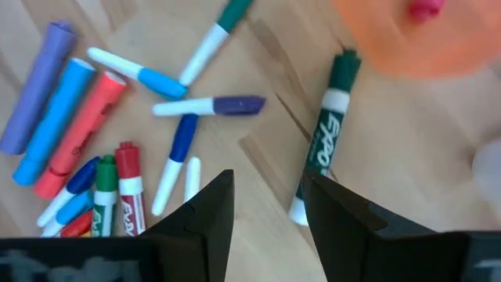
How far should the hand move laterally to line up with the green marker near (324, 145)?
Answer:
Right: 4.1 cm.
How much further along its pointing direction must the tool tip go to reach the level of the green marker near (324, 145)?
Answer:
About 6.5 cm.
